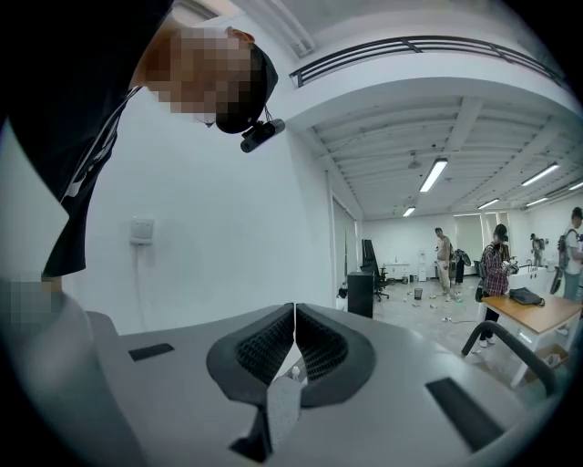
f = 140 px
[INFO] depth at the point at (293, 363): 948 mm
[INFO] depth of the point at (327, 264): 1756 mm
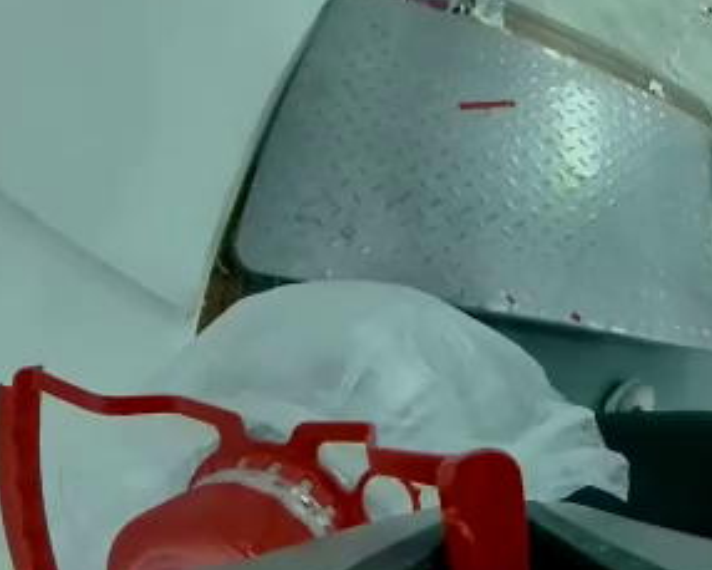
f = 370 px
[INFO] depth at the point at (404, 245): 583 mm
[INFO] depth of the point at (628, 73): 1212 mm
